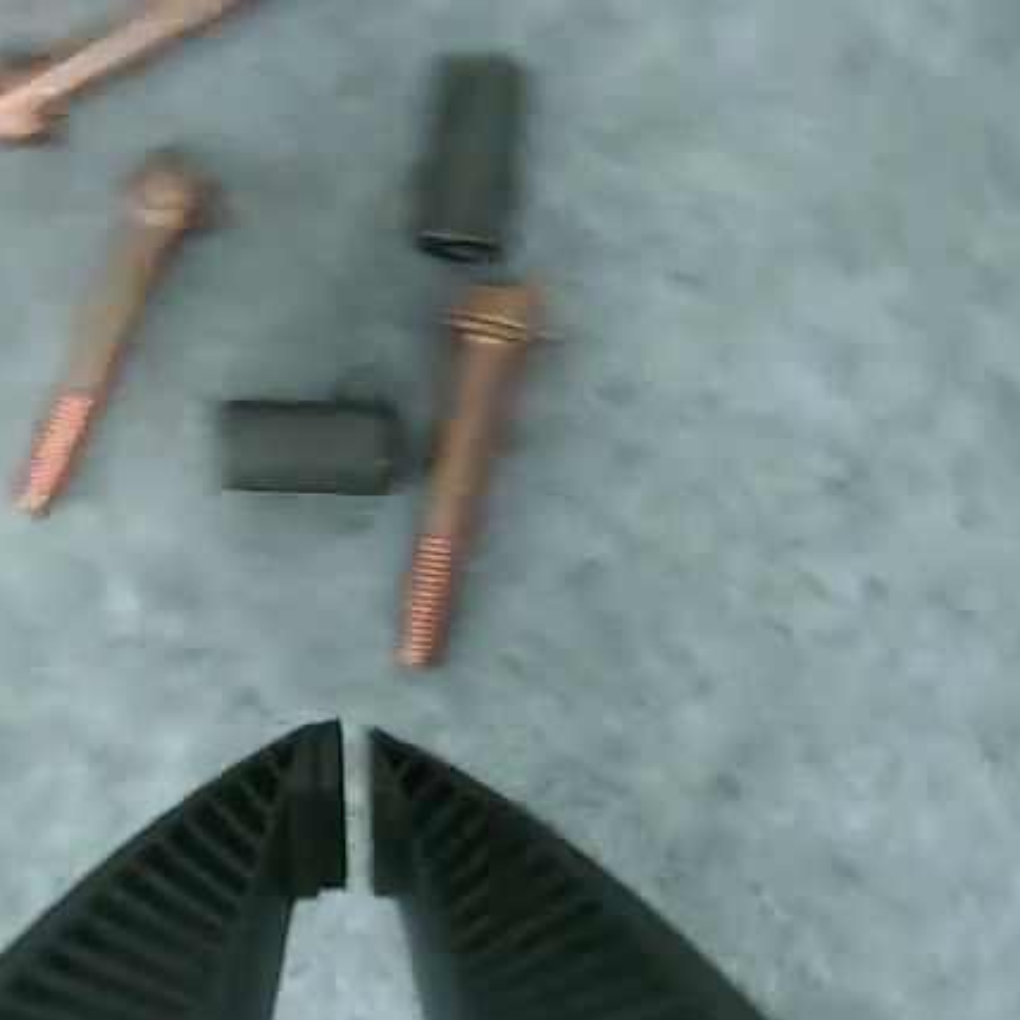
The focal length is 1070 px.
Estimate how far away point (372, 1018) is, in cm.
22.4
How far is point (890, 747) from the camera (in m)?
0.207
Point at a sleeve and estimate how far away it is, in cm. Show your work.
Location: (311, 446)
Edge pixels: (313, 401), (313, 494)
Size in pixels = 494 - 401 = 93 px
Actual size ~ 1.8 cm
Depth = focal length * actual size / size in pixels = 1070 * 1.8 / 93 = 20.7 cm
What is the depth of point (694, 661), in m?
0.211
